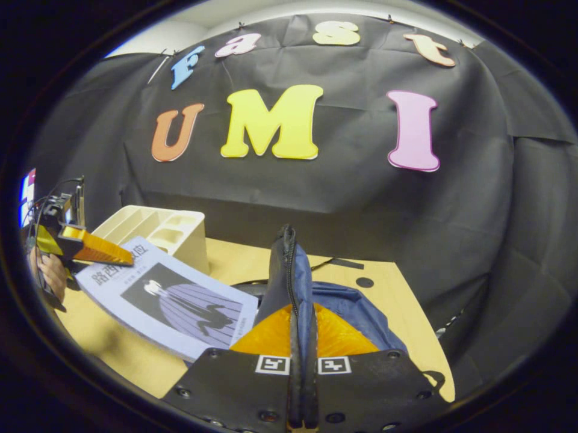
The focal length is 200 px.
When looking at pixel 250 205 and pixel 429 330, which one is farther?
pixel 250 205

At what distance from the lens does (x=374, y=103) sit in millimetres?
483

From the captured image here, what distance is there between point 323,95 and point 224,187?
1.661ft

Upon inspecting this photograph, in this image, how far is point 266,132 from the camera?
2.037 feet

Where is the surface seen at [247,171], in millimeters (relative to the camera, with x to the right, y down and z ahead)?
(-144, -183, 672)

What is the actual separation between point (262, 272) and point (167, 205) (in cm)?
59.5

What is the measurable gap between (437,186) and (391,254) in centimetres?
30.2

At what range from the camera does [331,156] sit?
0.570 m

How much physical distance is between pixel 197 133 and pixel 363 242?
0.793m

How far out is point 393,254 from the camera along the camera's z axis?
1.949ft

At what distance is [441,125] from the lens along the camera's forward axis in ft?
1.351

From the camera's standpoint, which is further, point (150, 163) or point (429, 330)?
point (150, 163)

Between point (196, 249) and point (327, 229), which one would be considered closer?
point (196, 249)

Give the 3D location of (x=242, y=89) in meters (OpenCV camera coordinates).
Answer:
(-0.183, -0.555, 0.600)

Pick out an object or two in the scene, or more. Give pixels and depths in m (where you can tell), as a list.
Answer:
- black cloth wall [342, 198]: 0.587 m
- light wooden table [377, 301]
- pale grey room wall [174, 32]
- blue fabric schoolbag [342, 306]: 0.357 m

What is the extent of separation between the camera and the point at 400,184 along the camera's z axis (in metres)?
0.518

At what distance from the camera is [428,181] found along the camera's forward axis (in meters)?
0.483

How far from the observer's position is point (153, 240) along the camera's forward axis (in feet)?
1.269
